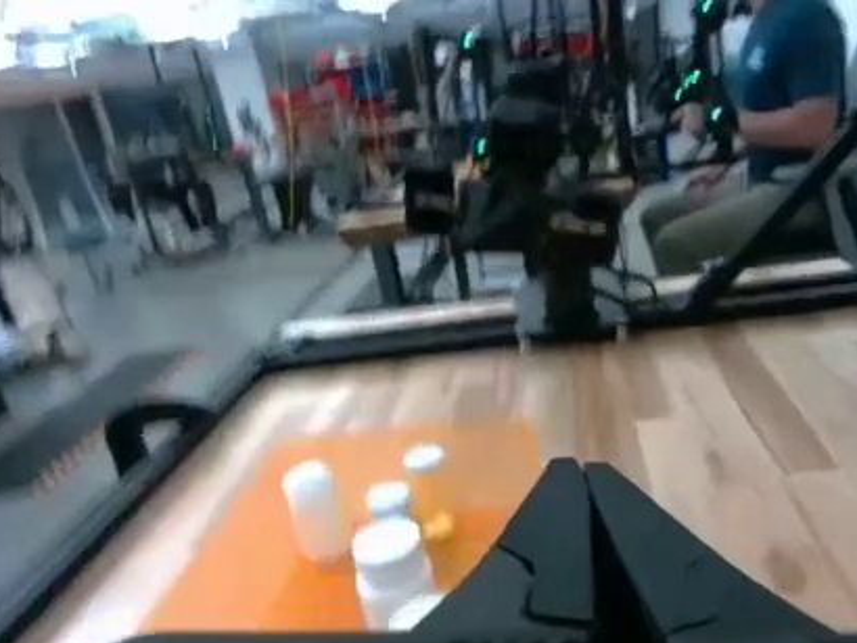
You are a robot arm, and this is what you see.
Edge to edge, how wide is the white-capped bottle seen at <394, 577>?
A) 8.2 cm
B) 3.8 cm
B) 3.8 cm
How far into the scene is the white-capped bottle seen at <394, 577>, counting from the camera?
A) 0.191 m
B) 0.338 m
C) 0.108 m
B) 0.338 m
